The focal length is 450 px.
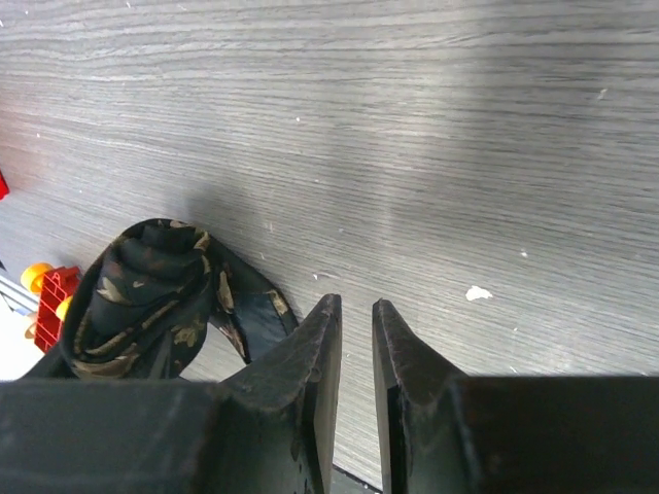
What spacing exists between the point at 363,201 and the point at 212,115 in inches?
3.25

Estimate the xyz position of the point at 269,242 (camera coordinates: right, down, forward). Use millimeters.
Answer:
(-30, -2, 228)

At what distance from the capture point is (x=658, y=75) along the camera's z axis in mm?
101

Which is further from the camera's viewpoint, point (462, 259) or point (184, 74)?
point (184, 74)

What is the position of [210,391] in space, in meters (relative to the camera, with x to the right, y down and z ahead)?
(-0.010, 0.012, 0.037)

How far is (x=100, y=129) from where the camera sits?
0.884 ft

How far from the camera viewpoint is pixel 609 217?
124 millimetres

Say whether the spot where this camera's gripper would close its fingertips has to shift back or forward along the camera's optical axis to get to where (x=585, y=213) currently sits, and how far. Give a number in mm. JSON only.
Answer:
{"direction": "back", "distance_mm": 21}

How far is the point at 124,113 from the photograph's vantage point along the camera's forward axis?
0.247 meters

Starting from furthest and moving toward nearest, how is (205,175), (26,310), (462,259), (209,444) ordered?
(26,310) → (205,175) → (462,259) → (209,444)

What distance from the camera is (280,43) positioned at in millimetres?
163

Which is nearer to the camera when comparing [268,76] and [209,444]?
[209,444]

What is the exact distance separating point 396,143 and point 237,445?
12.9cm

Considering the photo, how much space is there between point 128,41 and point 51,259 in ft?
1.032

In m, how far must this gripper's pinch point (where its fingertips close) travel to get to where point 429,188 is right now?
0.049

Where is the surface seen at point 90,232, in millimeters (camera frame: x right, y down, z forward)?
(-184, -11, 358)

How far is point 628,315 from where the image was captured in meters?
0.135

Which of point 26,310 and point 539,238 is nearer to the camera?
point 539,238

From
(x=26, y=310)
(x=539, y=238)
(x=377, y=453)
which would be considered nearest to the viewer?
(x=539, y=238)

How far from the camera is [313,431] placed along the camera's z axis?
0.078m

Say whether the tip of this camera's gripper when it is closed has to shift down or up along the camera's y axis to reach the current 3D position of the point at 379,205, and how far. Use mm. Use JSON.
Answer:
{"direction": "up", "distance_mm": 36}

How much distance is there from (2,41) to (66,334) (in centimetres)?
19.9

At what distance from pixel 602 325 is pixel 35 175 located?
39.7cm

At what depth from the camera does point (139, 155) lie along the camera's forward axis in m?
0.259

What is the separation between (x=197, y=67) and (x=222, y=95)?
16mm

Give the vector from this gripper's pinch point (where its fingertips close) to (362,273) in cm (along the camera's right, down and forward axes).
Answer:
(0.6, -0.8, 4.9)

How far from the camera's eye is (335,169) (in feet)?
0.583
